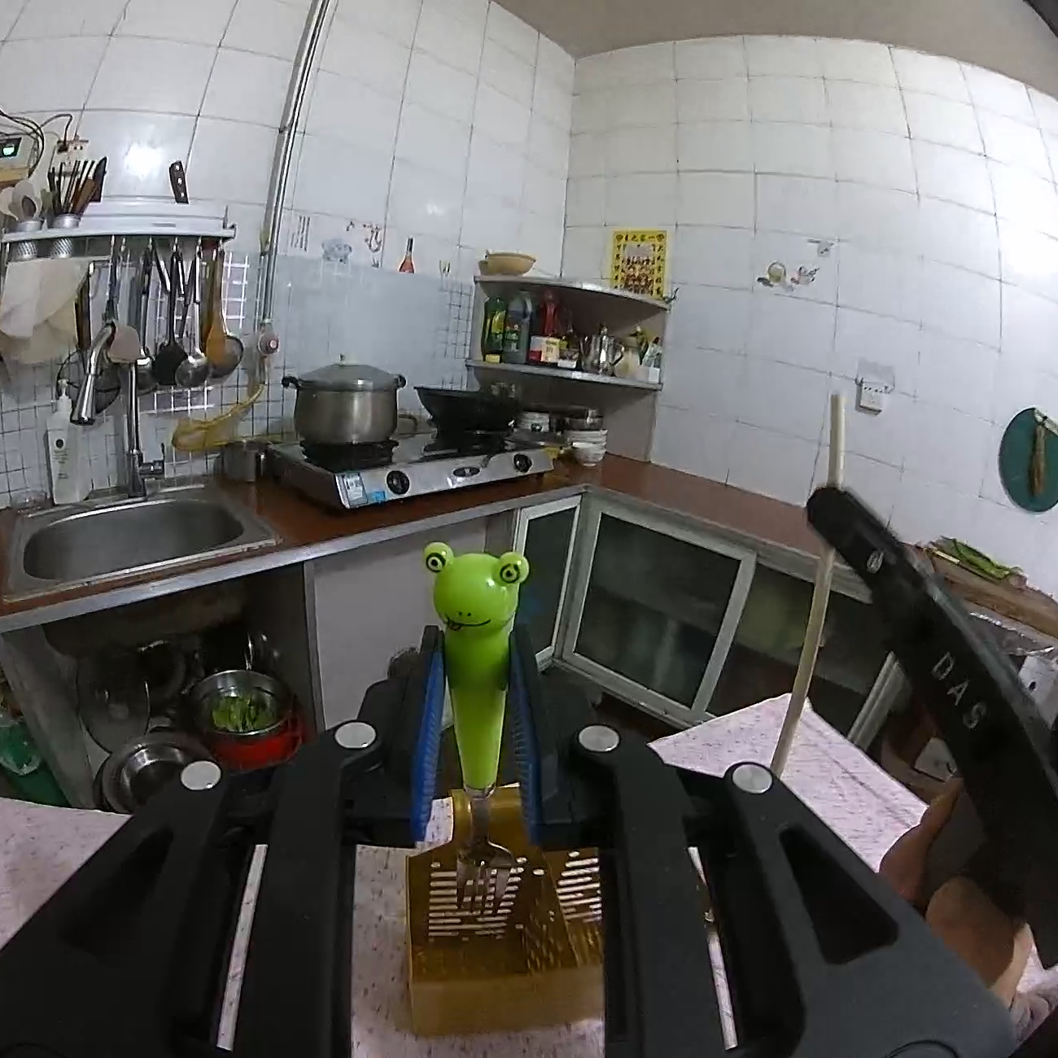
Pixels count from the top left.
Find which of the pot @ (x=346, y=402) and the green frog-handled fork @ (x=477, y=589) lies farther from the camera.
pot

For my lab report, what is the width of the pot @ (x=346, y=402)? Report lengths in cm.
22.7

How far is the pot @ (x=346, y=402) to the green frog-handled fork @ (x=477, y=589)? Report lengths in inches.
39.8

